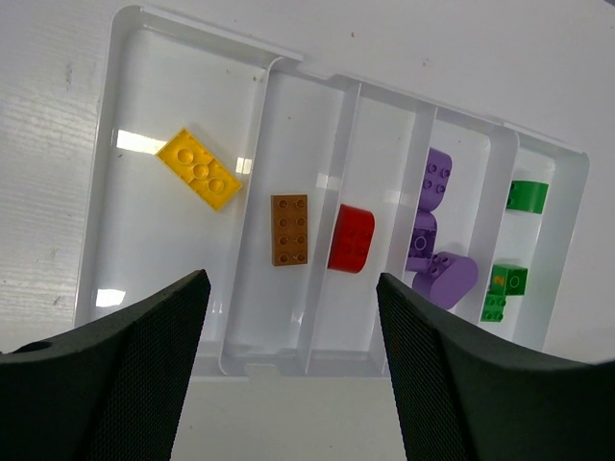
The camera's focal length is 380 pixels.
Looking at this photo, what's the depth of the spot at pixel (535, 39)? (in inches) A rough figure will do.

16 inches.

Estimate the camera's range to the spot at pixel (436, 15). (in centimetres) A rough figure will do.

36 centimetres or so.

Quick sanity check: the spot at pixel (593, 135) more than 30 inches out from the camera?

No.

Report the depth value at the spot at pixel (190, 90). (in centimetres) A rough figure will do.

Roughly 30 centimetres from the viewpoint.

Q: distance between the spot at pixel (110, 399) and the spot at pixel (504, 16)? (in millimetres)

Roughly 474 millimetres in a straight line.

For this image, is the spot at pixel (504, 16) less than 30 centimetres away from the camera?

No.

